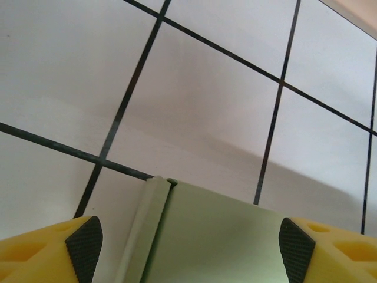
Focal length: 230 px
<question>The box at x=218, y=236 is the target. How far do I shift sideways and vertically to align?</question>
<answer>right: 11 millimetres and down: 5 millimetres</answer>
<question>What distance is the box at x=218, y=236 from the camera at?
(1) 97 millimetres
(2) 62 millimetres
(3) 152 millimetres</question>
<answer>1</answer>
